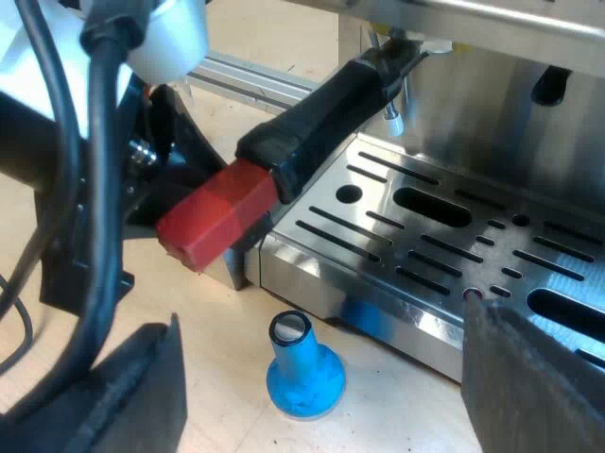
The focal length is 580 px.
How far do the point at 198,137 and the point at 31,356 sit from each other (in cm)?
27.7

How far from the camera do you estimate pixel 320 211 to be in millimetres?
405

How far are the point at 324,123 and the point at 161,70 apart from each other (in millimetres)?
80

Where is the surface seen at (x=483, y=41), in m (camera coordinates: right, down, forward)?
(0.061, -0.069, 0.207)

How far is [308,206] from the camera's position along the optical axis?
1.348 ft

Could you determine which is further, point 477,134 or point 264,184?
point 477,134

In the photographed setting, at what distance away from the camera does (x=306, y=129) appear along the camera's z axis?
0.243 meters

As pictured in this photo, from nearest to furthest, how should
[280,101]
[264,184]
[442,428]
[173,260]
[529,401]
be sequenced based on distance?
[529,401] → [264,184] → [442,428] → [173,260] → [280,101]

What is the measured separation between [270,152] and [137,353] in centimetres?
15.2

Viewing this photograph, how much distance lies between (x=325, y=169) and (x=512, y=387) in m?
0.352

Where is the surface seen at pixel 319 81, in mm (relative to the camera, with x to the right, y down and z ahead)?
(9, -167, 621)

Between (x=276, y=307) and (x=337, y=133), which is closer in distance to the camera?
(x=337, y=133)

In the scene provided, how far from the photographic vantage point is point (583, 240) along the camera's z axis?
35.8cm

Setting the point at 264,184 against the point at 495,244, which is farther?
the point at 495,244

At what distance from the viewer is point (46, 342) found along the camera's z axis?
432 mm

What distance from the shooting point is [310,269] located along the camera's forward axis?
375 millimetres

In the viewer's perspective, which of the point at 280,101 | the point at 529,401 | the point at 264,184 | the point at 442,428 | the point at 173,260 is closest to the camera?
the point at 529,401

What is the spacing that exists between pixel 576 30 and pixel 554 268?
0.640ft

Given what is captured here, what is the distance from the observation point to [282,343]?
1.049 feet

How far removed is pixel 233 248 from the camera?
0.398 metres

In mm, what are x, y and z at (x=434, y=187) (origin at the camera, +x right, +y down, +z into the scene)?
(87, -35, 406)

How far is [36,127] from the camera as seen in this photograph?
0.185 m

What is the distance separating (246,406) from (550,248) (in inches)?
8.51
